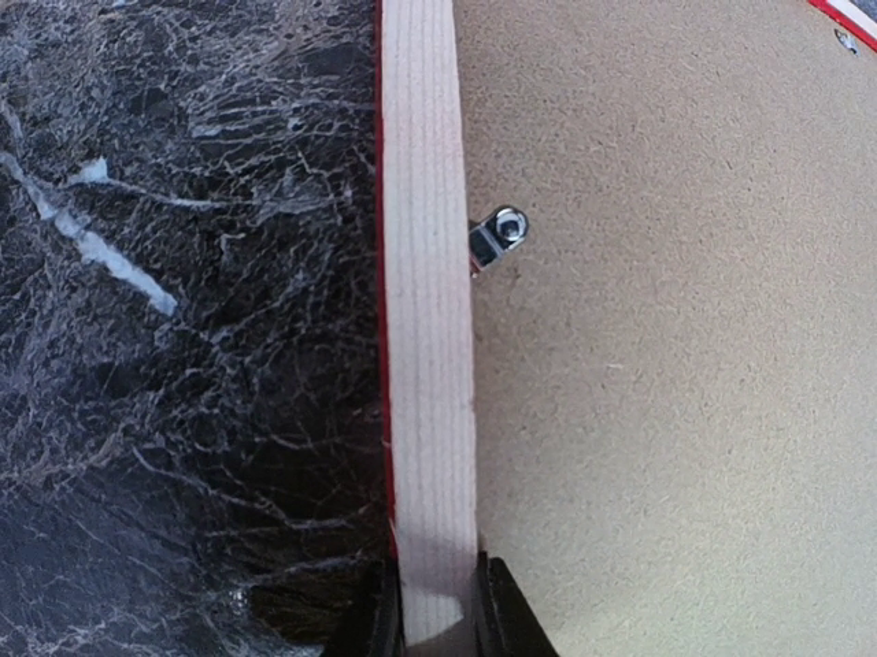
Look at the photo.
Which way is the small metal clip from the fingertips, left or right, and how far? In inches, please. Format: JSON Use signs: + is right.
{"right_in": 0.5}

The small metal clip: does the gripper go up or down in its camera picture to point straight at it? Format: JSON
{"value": "up"}

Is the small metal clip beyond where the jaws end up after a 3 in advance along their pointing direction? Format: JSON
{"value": false}

